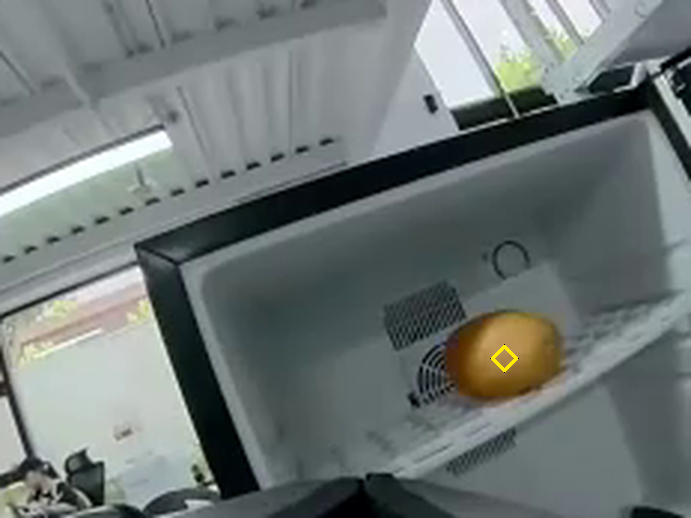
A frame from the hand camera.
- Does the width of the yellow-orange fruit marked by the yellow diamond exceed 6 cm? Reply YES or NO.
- YES
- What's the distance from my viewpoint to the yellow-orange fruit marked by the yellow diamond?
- Approx. 28.4 cm
